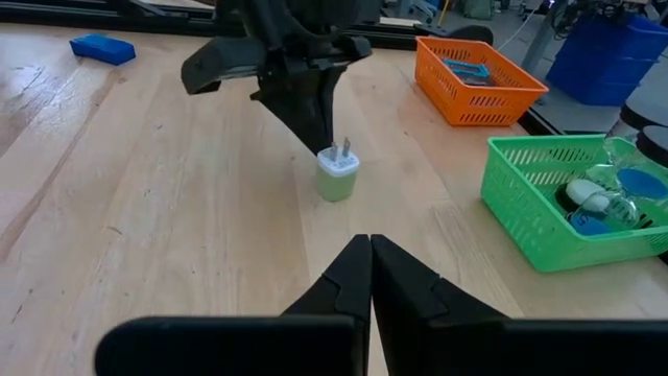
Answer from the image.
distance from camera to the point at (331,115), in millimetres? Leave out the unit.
292
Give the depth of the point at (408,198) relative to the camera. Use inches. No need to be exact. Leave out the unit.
12
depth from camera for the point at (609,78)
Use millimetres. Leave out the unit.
2500
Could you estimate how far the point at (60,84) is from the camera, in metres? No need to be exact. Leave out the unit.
0.37
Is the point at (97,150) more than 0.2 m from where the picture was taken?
Yes
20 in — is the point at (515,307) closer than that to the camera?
Yes
